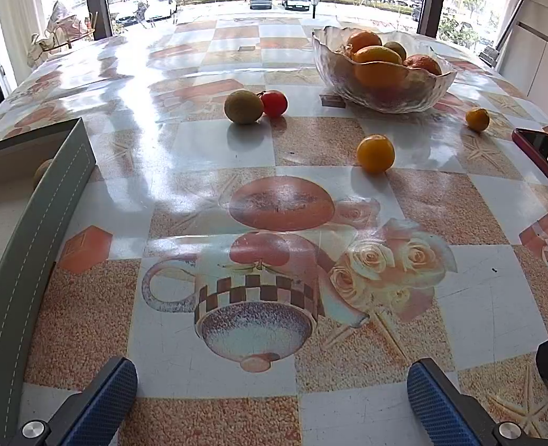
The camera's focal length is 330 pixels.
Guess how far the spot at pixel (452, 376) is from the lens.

10.5 cm.

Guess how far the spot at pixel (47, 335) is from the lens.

11.3 cm.

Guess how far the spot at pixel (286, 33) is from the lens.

42.3 cm.

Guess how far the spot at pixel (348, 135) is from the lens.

22.0 cm.

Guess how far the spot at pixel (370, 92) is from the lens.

23.0 cm.

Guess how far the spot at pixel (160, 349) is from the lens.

11.4 cm.

